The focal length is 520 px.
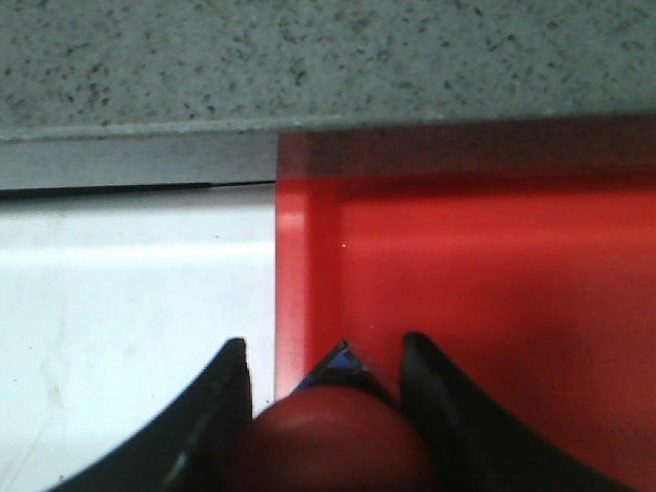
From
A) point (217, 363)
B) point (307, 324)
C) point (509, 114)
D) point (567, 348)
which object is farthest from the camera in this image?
point (567, 348)

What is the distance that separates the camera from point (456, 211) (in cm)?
22.9

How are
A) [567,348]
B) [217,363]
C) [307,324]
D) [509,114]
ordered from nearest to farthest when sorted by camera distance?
[217,363] → [509,114] → [307,324] → [567,348]

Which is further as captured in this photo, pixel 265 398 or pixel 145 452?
pixel 265 398

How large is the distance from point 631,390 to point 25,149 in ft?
0.767

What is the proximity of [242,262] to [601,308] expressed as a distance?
153 mm

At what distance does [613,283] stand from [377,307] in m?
0.098

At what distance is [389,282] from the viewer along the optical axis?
224 millimetres

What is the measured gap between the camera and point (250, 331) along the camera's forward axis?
0.224 m

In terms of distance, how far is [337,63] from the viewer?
0.477 ft

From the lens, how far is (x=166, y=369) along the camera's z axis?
22.3 cm

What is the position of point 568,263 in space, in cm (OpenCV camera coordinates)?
(10.1, 0.7, 22.1)

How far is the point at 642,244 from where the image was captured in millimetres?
221

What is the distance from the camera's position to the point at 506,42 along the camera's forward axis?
143 mm

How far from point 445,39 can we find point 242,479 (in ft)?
0.399

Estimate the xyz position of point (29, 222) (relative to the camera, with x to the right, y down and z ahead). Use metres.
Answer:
(-0.140, -0.011, 0.245)

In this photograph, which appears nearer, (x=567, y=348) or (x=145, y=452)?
(x=145, y=452)

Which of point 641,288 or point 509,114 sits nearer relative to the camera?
point 509,114

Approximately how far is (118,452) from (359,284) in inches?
6.23

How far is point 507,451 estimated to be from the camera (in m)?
0.072

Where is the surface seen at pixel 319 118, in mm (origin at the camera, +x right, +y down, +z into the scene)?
(-2, -35, 142)

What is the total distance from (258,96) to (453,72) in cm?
5.4

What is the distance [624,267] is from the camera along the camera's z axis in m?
0.220
